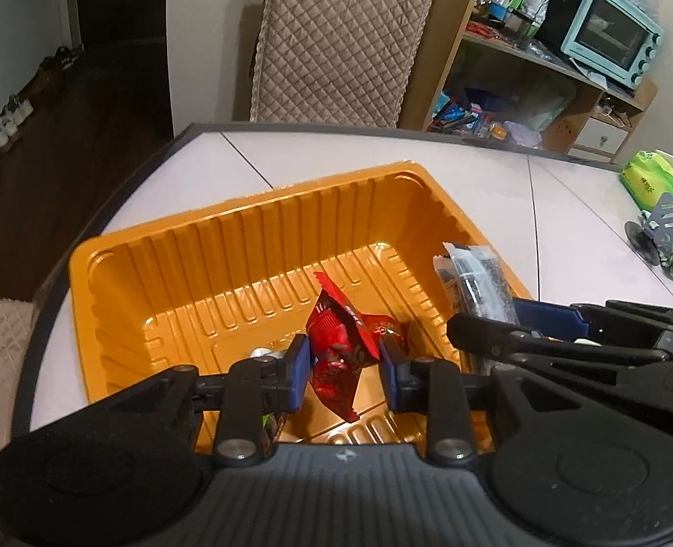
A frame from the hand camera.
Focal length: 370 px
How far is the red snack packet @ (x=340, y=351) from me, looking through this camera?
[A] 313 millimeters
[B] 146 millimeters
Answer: B
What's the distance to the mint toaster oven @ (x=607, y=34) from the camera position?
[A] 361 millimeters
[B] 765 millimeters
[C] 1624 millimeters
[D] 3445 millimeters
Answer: B
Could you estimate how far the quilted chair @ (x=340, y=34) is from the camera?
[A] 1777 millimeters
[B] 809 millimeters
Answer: B
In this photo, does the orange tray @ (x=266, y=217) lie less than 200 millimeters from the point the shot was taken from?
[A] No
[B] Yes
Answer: A
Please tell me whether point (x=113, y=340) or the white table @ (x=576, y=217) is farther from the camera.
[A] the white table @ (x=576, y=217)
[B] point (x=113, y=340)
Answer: A
